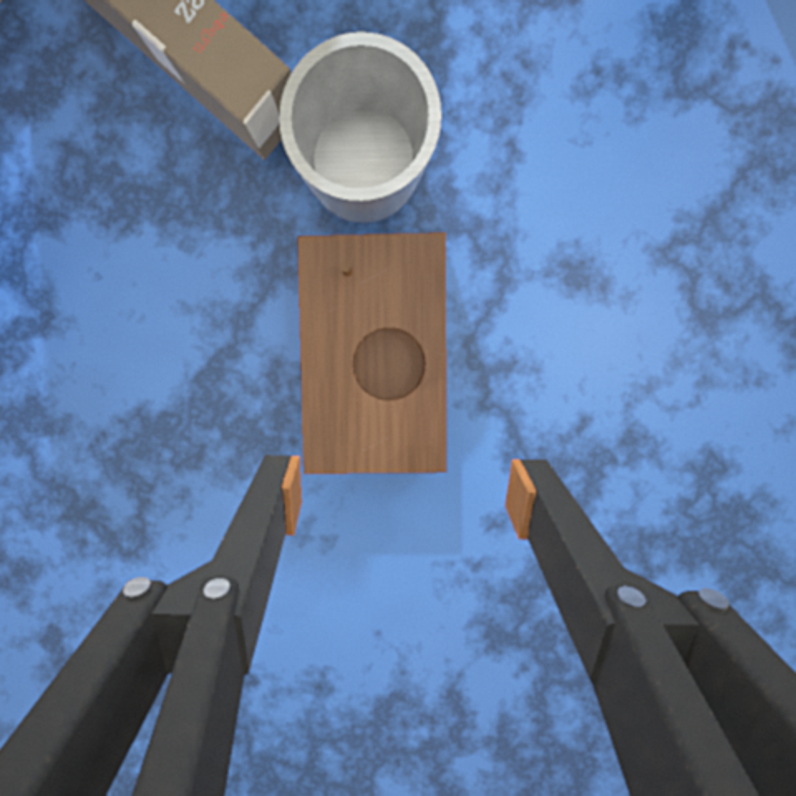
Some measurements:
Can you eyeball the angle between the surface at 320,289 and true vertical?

About 90 degrees

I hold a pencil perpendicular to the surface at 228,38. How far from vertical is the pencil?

About 0 degrees

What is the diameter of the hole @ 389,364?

About 1.1 in

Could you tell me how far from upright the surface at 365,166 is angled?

About 90 degrees

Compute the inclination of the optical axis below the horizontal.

About 86 degrees

